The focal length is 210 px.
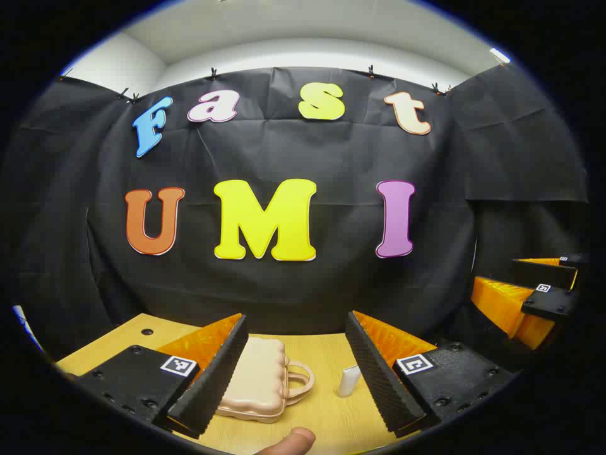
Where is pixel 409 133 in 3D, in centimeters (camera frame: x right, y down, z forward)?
(42.9, -42.7, 63.6)

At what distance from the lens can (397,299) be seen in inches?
25.06

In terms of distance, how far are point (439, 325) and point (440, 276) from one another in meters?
0.28

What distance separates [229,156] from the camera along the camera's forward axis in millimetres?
595

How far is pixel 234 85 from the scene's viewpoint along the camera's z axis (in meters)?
0.60

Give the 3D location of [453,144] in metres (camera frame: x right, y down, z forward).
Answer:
(0.661, -0.416, 0.619)

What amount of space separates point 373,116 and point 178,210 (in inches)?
31.96

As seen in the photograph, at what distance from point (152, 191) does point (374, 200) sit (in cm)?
79.3

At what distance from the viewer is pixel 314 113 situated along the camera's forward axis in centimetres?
61.2

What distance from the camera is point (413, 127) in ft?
2.08

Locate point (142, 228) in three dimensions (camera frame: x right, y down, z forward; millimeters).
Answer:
(-597, 2, 569)

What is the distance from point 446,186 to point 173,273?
3.563ft

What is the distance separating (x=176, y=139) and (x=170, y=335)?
826mm

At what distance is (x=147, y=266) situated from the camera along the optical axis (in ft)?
1.86

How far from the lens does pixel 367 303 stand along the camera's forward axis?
629 mm

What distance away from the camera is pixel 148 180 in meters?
0.58

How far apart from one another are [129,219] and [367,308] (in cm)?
97.6

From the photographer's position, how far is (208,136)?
59.3 cm
